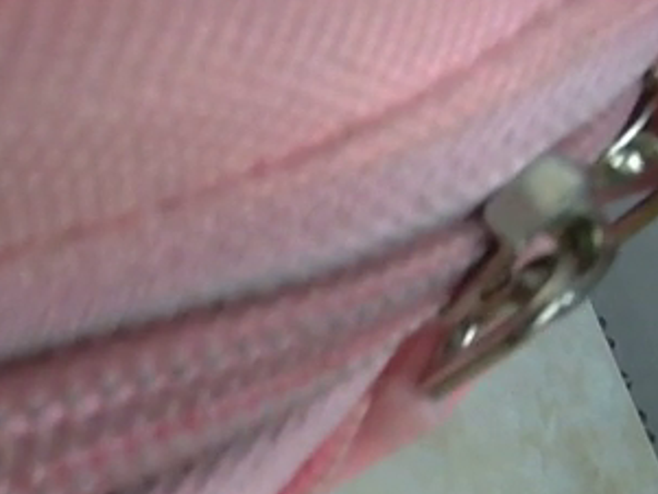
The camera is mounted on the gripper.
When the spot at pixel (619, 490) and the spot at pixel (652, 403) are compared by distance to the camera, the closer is the spot at pixel (619, 490).
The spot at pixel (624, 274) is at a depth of 19.8 in.
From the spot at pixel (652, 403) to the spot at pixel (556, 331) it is 5.9 in.
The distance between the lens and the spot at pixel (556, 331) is 15.8 in.
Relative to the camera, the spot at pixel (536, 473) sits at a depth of 13.7 in.
